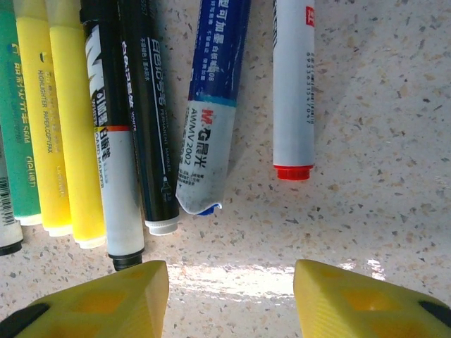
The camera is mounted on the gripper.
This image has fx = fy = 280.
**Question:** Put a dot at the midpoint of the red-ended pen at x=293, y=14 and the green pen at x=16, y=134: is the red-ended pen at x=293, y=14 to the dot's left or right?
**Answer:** Right

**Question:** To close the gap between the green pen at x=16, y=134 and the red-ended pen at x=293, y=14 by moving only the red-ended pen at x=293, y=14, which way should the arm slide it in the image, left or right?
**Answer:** Left

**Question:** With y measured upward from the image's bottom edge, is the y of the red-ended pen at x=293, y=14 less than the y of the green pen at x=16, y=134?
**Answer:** No

